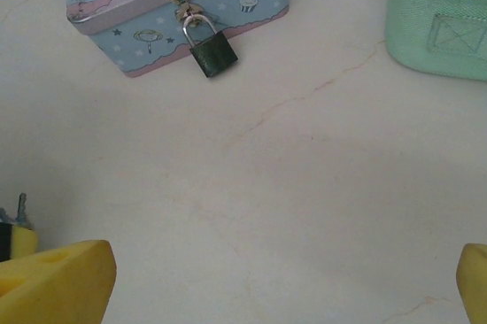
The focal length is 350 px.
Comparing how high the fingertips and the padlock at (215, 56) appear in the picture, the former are lower.
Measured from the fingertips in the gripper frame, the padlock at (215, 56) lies 60 millimeters left, 1 millimeter up and 224 millimeters forward.
